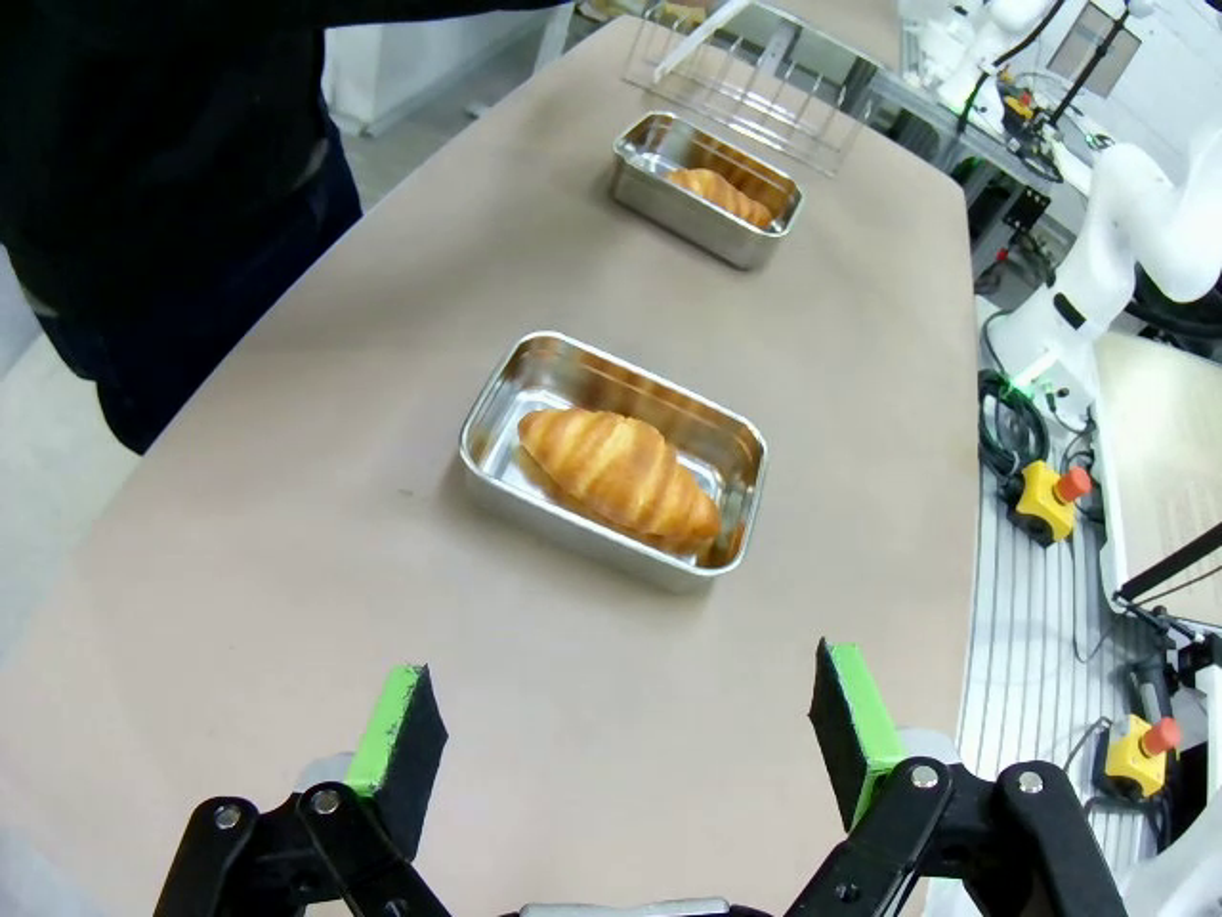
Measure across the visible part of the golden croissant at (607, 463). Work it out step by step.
Real span ≈ 14.9 cm
Edge pixels: (521, 420), (719, 519)
Span in pixels = √((719 - 521)² + (519 - 420)²) = 221 px
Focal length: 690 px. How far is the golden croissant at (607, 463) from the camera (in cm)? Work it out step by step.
Depth = focal length × real span / span in pixels = 690 × 14.9 / 221 = 46.5 cm
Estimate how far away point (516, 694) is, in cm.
38.7
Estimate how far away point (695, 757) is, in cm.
39.5
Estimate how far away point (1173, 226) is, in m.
0.61
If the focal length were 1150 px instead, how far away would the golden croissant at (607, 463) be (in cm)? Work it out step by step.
Depth = focal length × real span / span in pixels = 1150 × 14.9 / 221 = 77.5 cm
